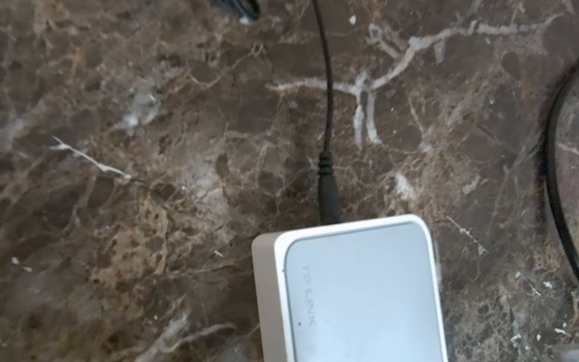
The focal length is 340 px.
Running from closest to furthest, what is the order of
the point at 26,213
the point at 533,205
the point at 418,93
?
the point at 26,213
the point at 418,93
the point at 533,205

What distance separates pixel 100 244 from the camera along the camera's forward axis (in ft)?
0.35

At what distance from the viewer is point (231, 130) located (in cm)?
13.3

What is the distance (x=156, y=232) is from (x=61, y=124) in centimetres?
4.4

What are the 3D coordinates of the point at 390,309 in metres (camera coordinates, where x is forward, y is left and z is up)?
(0.127, -0.037, -0.045)

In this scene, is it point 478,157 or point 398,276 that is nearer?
point 398,276

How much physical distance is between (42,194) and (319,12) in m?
0.13

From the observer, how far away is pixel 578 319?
21.8 centimetres

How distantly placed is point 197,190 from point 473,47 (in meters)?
0.17

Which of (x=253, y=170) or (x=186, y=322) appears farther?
(x=253, y=170)

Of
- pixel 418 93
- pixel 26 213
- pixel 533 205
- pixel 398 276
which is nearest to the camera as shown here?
pixel 26 213

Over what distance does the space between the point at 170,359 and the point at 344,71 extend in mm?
133

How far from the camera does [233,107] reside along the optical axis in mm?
135

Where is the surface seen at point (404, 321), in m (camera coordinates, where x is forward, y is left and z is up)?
(0.129, -0.043, -0.050)

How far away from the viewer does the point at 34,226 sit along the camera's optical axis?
0.10 meters

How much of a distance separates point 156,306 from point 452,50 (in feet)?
0.62

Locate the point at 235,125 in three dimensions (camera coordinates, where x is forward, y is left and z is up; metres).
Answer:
(0.134, 0.022, 0.020)

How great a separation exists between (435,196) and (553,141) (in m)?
0.10

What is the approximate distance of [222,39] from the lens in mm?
138

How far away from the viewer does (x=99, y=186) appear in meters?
0.11

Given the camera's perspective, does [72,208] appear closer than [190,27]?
Yes

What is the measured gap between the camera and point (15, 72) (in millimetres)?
103

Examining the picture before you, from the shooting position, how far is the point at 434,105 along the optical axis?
0.610 ft
